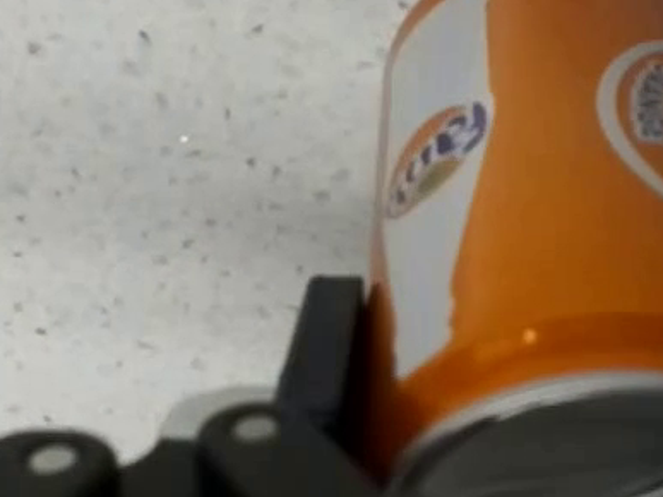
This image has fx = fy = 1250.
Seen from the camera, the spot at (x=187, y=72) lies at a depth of 22.6 centimeters.
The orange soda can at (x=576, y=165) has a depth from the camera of 15.1 centimeters.
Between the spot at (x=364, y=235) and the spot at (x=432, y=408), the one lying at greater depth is the spot at (x=364, y=235).
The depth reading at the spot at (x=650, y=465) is 13.6 centimeters.
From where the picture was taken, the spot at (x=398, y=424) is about 13.9 centimeters away.
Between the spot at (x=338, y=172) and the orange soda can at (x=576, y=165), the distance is 8.9 centimeters.
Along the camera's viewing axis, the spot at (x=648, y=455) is 13.5 centimeters out.
